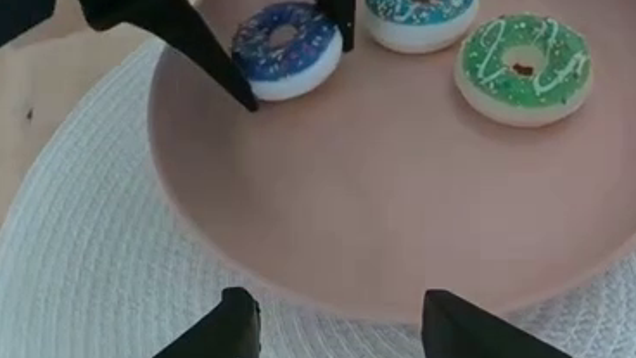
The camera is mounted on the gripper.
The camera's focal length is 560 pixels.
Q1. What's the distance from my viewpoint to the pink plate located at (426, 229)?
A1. about 200 mm

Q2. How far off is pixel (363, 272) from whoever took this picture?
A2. about 190 mm

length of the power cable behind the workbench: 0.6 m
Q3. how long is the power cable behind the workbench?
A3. 0.6 m

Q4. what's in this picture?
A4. a pink plate with three small frosted toy-like donuts on it sits on a white woven mat, with black gripper fingers reaching in from the edges.

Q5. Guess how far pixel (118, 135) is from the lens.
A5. about 243 mm

